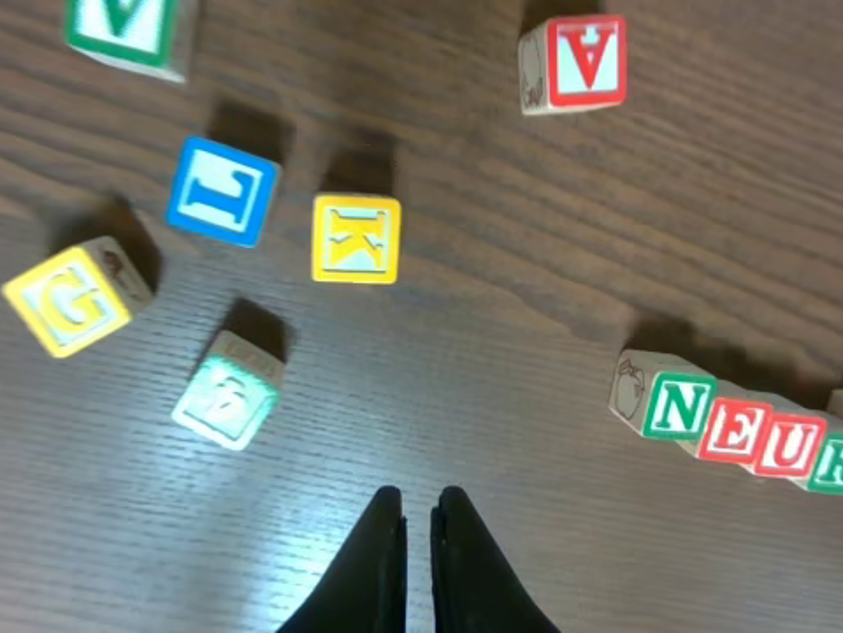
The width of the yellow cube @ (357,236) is 0.030 metres.
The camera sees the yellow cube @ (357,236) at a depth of 0.201 metres.
